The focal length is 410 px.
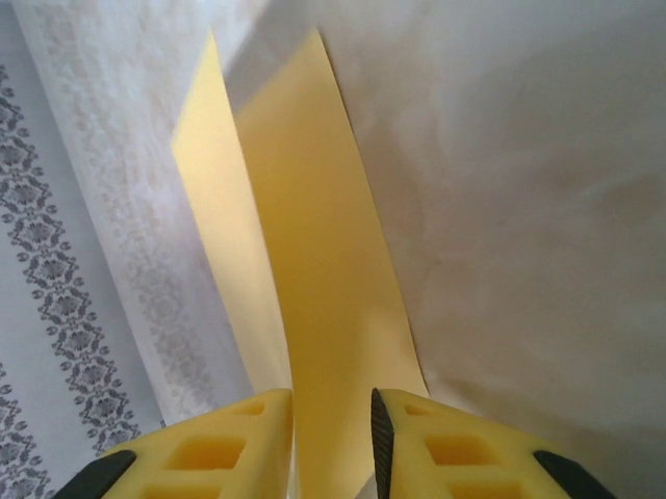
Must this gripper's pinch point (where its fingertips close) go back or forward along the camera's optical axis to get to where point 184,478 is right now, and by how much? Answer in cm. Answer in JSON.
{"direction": "back", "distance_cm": 3.6}

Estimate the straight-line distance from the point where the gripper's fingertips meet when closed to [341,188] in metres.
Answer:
0.05

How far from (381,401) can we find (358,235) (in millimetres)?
42

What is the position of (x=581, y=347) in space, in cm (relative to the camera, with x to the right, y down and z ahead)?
(4.3, 1.6, 7.0)

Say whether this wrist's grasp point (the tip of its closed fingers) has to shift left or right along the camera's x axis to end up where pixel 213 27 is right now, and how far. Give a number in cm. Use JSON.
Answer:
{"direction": "left", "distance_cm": 4.1}

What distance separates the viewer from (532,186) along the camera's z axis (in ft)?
0.23

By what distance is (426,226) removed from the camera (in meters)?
0.09

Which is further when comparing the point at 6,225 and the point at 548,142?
the point at 6,225

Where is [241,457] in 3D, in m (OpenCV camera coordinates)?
(-0.014, 0.031, 0.063)

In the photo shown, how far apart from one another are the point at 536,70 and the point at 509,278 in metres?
0.04

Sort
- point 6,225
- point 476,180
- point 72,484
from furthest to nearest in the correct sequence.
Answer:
point 6,225 → point 476,180 → point 72,484

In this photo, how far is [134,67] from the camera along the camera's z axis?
0.22 m

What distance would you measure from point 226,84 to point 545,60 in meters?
0.11

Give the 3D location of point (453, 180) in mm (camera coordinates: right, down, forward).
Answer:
(24, -15, 81)

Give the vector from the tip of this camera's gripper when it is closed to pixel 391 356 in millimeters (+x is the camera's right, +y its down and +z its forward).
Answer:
(15, -8, 15)

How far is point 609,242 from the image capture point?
6.2 centimetres

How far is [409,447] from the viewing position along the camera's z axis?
0.07 metres

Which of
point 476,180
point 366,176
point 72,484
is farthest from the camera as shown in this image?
point 366,176

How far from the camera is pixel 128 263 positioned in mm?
445

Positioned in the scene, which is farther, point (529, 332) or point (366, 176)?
point (366, 176)

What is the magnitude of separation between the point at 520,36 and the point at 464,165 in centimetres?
2.3

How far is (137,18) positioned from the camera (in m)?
0.19

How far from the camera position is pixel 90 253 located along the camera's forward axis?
64.7 cm

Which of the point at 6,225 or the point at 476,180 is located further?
the point at 6,225

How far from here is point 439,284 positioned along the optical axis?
9.2 cm

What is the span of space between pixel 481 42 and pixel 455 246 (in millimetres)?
38
